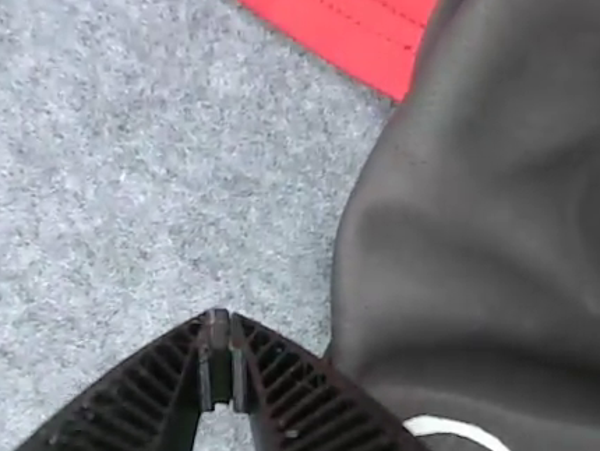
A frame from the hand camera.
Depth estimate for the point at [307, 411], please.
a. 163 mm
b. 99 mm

b.

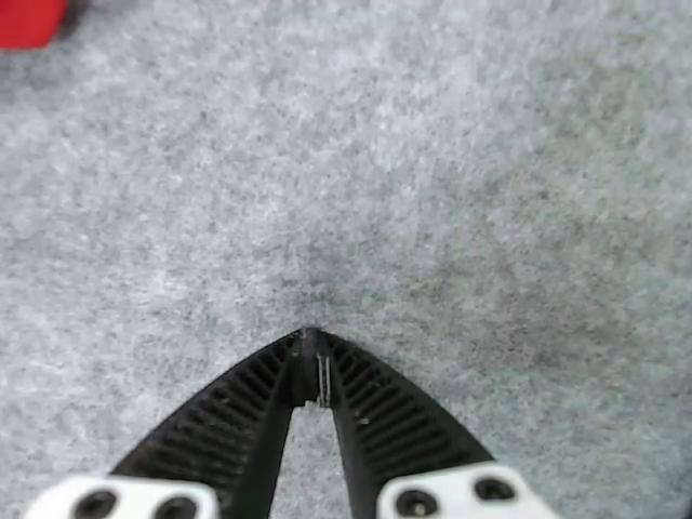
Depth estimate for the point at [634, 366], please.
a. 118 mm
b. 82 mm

a.

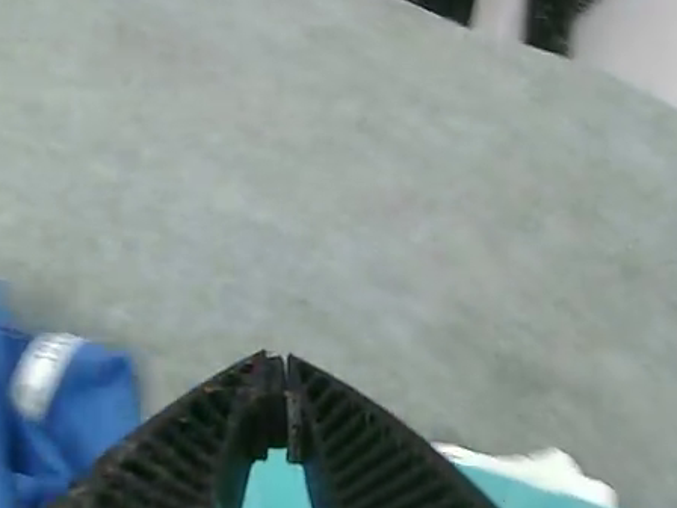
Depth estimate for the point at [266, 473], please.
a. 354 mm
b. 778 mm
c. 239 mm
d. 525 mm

c.

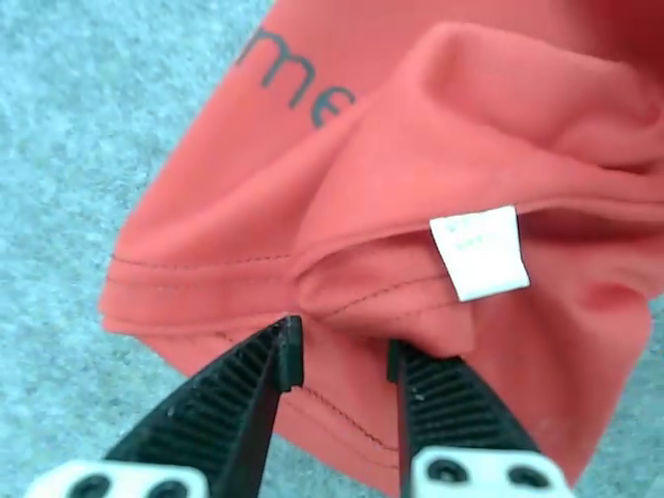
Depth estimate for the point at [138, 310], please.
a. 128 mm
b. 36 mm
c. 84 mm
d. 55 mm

a.

